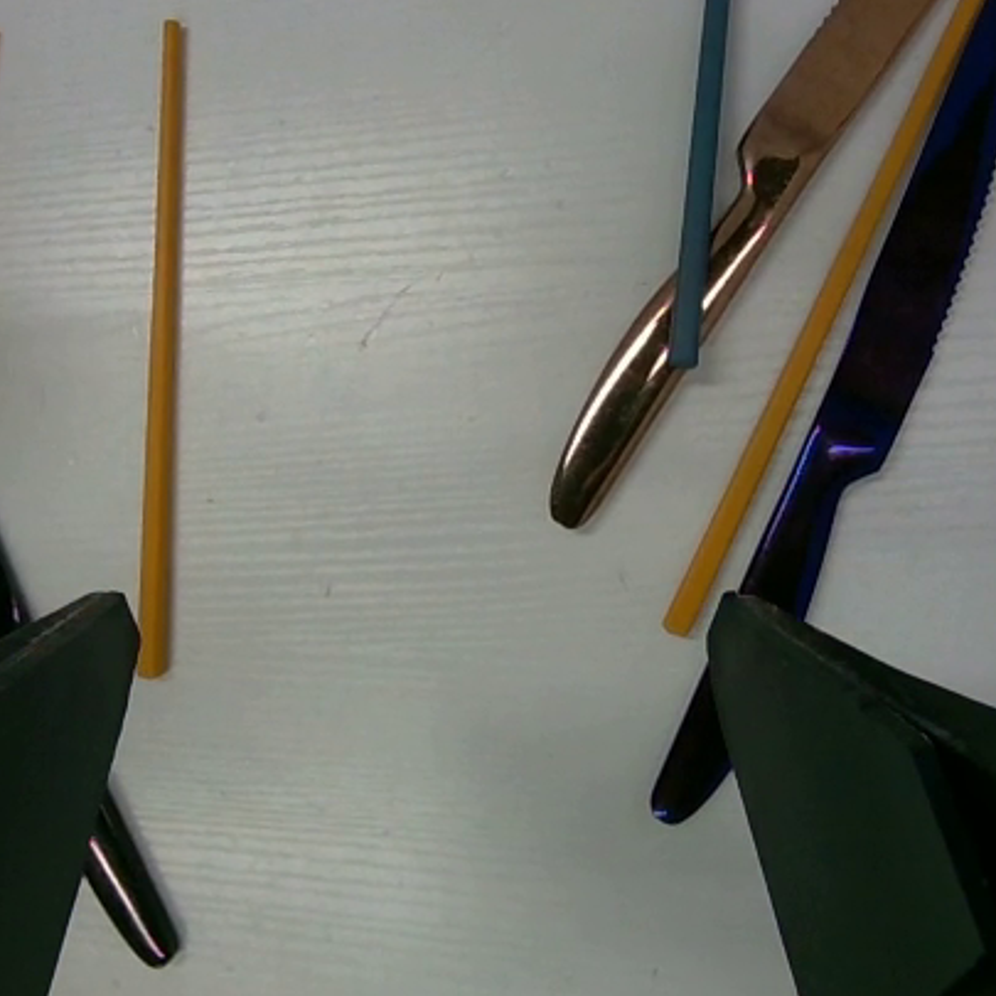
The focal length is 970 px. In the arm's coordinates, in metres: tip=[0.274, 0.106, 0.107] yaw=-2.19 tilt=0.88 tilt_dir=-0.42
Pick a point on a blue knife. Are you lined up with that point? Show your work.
Blue knife: pixel (866, 387)
Going straight down, the gripper lands at: (520, 559)
Offset right in the image: about 0.084 m
Offset up in the image: about 0.041 m
Image right, in the arm's axes = (cos(yaw), sin(yaw)) = (cos(-2.19), sin(-2.19)) = (-0.580, -0.814)
Image up, in the arm's axes = (-sin(yaw), cos(yaw)) = (0.814, -0.580)
Move = offset right * image right + offset up * image up = 0.084 * (-0.580, -0.814) + 0.041 * (0.814, -0.580) = (-0.015, -0.092) m
Goal = tip + move = (0.274, 0.106) + (-0.015, -0.092) = (0.259, 0.014) m
Length of the move = sqrt((-0.015)^2 + (-0.092)^2) = 0.093 m
Lined up (within 0.02 m)? 0.093 >= 0.02, so no
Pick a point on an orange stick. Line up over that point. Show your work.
Orange stick: pixel (161, 338)
Going straight down, the gripper lands at: (520, 559)
Offset right in the image: about -0.102 m
Offset up in the image: about 0.061 m
Image right, in the arm's axes = (cos(yaw), sin(yaw)) = (cos(-2.19), sin(-2.19)) = (-0.580, -0.814)
Image up, in the arm's axes = (-sin(yaw), cos(yaw)) = (0.814, -0.580)
Move = offset right * image right + offset up * image up = -0.102 * (-0.580, -0.814) + 0.061 * (0.814, -0.580) = (0.109, 0.048) m
Goal = tip + move = (0.274, 0.106) + (0.109, 0.048) = (0.383, 0.154) m
Length of the move = sqrt(0.109^2 + 0.048^2) = 0.119 m
Lined up before the move (within 0.02 m)? 0.119 >= 0.02, so no
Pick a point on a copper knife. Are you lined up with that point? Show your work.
Copper knife: pixel (768, 166)
Going straight down, the gripper lands at: (520, 559)
Offset right in the image: about 0.062 m
Offset up in the image: about 0.096 m
Image right, in the arm's axes = (cos(yaw), sin(yaw)) = (cos(-2.19), sin(-2.19)) = (-0.580, -0.814)
Image up, in the arm's axes = (-sin(yaw), cos(yaw)) = (0.814, -0.580)
Move = offset right * image right + offset up * image up = 0.062 * (-0.580, -0.814) + 0.096 * (0.814, -0.580) = (0.042, -0.106) m
Goal = tip + move = (0.274, 0.106) + (0.042, -0.106) = (0.316, 0.000) m
Length of the move = sqrt(0.042^2 + (-0.106)^2) = 0.114 m
Lined up (within 0.02 m)? 0.114 >= 0.02, so no
